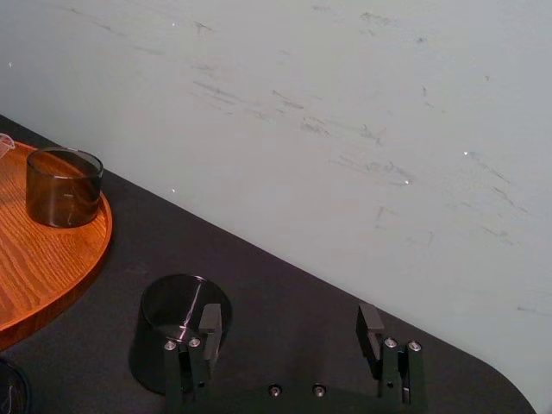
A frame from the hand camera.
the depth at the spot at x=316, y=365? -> about 308 millimeters
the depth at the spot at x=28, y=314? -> about 236 millimeters
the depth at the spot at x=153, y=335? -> about 218 millimeters
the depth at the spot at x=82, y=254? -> about 317 millimeters
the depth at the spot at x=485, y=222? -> about 358 millimeters
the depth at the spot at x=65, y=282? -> about 282 millimeters
